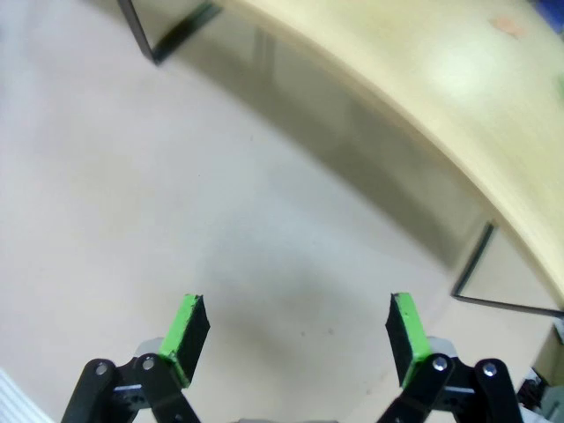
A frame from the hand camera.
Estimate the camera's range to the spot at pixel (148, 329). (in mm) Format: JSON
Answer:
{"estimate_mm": 266}
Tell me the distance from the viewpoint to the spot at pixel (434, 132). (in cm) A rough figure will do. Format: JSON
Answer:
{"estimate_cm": 13}
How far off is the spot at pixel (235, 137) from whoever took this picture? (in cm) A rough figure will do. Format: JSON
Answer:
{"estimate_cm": 29}
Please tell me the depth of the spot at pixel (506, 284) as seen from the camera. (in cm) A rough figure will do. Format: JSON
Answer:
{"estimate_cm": 30}
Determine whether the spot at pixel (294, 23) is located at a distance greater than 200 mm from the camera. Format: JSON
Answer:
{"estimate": false}
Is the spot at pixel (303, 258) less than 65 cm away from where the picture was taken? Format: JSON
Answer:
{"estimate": true}
